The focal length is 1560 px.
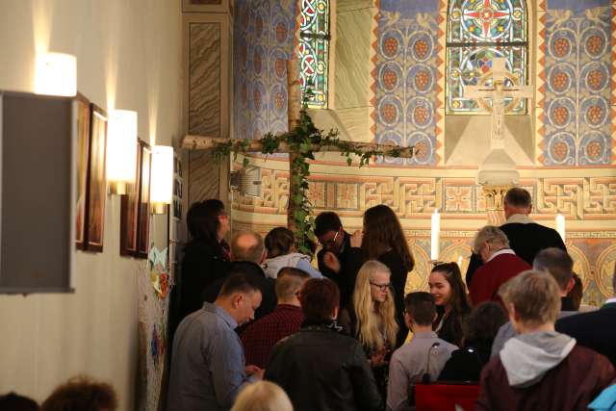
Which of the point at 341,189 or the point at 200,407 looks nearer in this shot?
the point at 200,407

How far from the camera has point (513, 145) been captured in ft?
65.0

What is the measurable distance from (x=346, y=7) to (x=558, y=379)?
15.0 m

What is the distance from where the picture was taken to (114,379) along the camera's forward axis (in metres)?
8.21

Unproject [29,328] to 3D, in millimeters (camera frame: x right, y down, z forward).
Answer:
(-994, 439, 5551)

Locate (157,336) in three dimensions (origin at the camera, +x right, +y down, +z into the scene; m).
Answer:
(-1.00, 0.86, 10.28)

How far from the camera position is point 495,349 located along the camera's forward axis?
20.6ft

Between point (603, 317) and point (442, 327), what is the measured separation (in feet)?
10.5

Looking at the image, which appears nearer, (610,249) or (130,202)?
(130,202)

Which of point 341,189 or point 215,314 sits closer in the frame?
point 215,314

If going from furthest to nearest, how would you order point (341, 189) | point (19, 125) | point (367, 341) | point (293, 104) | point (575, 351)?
point (341, 189), point (293, 104), point (367, 341), point (575, 351), point (19, 125)

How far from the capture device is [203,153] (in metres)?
13.7

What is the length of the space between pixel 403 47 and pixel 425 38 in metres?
0.35

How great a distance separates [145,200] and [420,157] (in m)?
10.3

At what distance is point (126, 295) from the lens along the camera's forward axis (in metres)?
8.80

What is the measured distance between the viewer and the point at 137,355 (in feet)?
31.3

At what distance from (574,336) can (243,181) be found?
9187 mm

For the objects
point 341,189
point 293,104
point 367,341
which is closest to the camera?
point 367,341

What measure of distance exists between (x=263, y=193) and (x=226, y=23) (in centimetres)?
361

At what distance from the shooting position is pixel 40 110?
394 cm

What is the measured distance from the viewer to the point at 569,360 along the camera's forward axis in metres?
5.00

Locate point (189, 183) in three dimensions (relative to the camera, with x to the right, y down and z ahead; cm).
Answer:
(-105, -19, 1369)

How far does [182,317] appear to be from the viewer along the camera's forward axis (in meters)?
11.3
